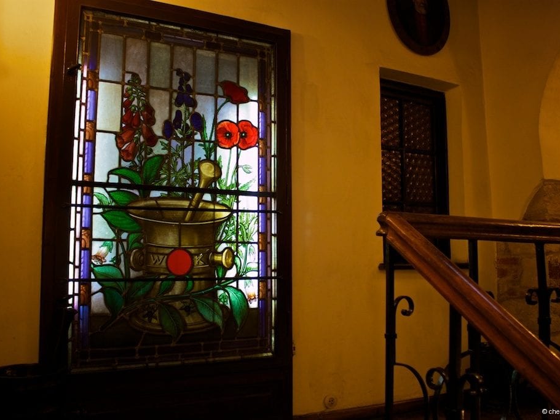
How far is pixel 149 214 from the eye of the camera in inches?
84.3

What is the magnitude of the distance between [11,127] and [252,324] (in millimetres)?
1451

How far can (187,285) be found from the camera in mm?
2176

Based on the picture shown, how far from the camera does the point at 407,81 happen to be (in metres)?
2.99

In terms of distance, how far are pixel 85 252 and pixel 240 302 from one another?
2.54 ft

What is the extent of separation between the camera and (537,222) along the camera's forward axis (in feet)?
3.53

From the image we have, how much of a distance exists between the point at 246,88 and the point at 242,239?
824mm

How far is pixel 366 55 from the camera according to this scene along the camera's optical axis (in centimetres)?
276

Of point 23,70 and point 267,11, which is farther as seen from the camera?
point 267,11

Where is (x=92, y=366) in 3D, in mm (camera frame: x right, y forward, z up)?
(-838, 1986, -699)

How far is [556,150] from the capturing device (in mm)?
2849

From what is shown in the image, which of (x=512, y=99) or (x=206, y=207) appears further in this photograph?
(x=512, y=99)

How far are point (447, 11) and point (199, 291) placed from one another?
2546 mm

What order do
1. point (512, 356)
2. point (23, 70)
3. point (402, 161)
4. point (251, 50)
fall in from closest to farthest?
point (512, 356) < point (23, 70) < point (251, 50) < point (402, 161)

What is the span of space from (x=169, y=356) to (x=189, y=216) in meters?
0.68

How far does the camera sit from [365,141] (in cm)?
270

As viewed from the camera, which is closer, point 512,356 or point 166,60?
point 512,356

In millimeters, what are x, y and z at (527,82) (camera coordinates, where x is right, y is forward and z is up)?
(1669, 2904, 857)

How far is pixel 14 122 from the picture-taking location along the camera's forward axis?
1981 millimetres

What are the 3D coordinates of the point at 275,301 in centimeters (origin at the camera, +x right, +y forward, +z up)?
(-2, 232, -48)

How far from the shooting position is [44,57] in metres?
2.04

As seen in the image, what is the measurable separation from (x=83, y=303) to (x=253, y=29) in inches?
64.9

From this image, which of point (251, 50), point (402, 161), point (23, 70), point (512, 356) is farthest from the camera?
point (402, 161)
